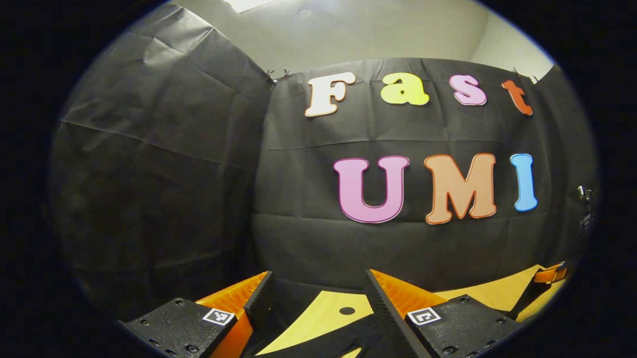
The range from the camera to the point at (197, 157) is 20.2 inches.
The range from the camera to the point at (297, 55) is 64.1 inches.
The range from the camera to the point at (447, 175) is 22.3 inches.
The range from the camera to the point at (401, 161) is 25.5 inches.
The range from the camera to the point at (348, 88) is 31.8 inches.
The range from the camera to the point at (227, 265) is 23.9 inches.
